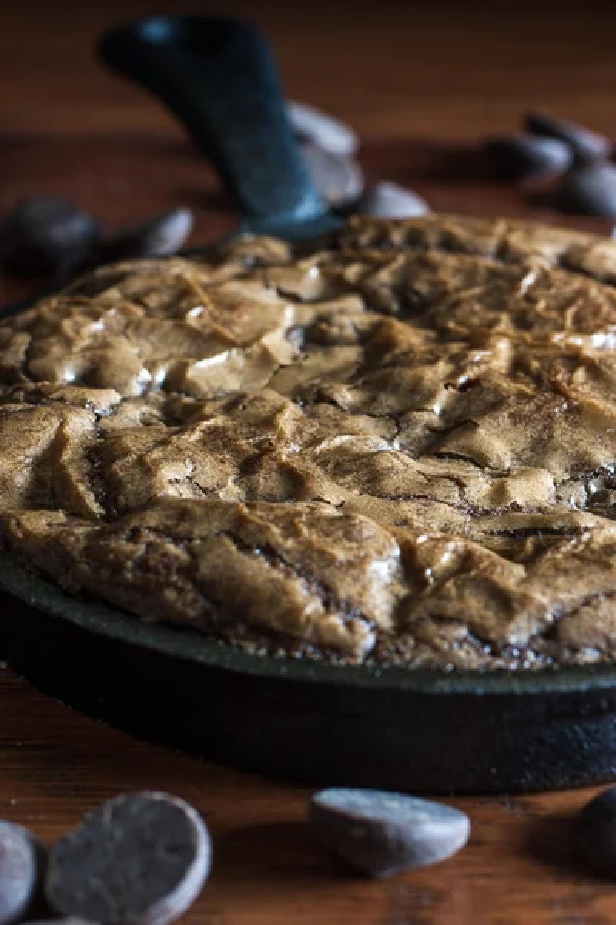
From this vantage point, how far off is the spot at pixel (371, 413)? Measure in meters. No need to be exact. 0.39m
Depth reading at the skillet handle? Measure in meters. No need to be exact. 0.52m
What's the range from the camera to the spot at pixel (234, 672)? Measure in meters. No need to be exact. 0.34m
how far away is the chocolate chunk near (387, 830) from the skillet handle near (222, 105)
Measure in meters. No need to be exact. 0.24m
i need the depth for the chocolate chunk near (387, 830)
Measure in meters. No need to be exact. 0.33m
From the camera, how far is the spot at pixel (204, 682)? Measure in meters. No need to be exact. 0.34m
